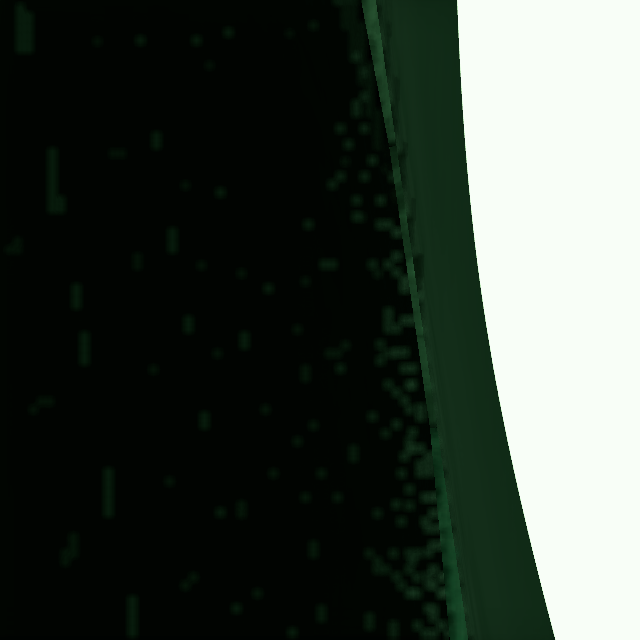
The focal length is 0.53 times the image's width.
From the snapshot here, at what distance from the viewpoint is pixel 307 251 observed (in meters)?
0.201

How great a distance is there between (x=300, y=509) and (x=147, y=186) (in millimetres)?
127

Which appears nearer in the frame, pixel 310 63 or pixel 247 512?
pixel 247 512

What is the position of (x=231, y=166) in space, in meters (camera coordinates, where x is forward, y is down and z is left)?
(0.124, -0.055, 0.032)

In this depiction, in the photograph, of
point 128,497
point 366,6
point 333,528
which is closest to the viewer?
point 128,497

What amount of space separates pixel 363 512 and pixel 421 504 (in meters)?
0.651

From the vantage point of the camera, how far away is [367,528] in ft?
0.816

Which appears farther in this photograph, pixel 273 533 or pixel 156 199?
pixel 273 533

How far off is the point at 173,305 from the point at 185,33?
8.8 cm

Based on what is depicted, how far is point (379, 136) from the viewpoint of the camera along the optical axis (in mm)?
1371

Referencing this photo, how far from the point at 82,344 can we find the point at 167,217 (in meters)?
0.040

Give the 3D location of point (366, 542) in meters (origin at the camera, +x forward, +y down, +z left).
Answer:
(0.240, 0.153, -0.032)

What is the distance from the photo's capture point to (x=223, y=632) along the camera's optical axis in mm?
86

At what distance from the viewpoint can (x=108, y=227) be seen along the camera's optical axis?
0.070m

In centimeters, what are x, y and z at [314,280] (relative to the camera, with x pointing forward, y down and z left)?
(20.6, -2.3, 0.3)

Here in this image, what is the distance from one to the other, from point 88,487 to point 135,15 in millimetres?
107

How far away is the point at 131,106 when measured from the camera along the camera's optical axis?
0.080 m

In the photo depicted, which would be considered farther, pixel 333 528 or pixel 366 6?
pixel 366 6

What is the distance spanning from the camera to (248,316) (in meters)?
0.121

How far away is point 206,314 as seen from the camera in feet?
0.319

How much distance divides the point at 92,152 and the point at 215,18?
0.324 feet

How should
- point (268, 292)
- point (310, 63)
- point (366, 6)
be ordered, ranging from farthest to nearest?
point (366, 6), point (310, 63), point (268, 292)

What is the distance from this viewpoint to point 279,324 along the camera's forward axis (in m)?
0.146
